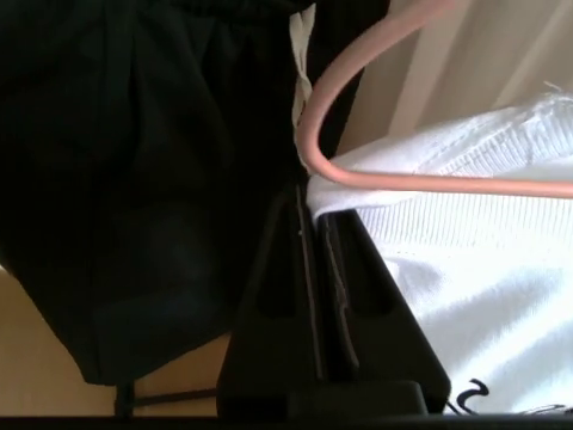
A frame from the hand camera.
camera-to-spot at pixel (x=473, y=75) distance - 880 millimeters
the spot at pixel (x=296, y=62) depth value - 326 millimeters
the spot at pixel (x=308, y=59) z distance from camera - 356 millimeters
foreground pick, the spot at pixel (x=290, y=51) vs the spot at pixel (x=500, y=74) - the spot at pixel (x=290, y=51)
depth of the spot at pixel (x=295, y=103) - 365 millimeters
